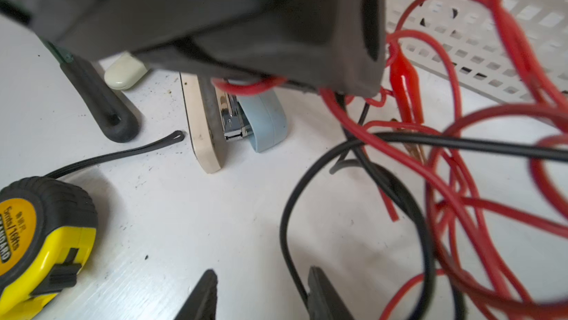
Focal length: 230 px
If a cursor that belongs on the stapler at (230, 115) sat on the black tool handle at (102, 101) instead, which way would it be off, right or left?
left
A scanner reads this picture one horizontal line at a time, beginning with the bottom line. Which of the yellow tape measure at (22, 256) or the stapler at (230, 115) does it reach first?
the yellow tape measure
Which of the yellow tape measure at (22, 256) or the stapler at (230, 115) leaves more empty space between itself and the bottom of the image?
the stapler
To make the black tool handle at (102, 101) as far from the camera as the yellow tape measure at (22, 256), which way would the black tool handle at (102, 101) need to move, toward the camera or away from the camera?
toward the camera
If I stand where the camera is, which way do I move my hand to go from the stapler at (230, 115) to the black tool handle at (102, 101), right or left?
left
